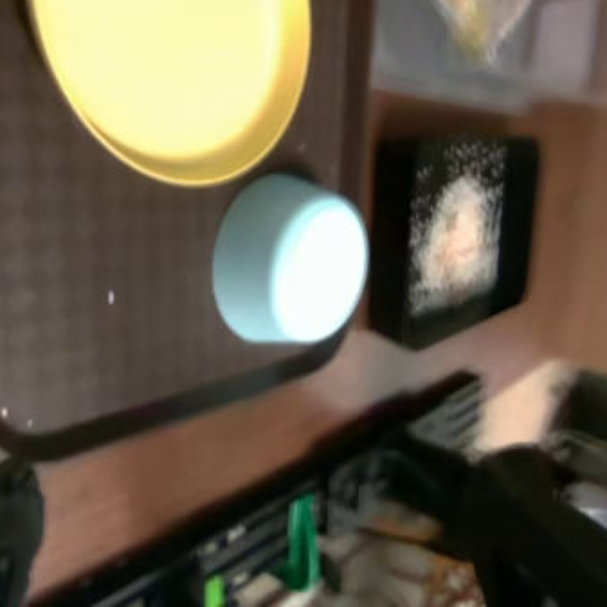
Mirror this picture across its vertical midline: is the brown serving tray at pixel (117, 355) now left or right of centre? right
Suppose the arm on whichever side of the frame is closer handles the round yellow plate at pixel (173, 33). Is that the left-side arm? yes
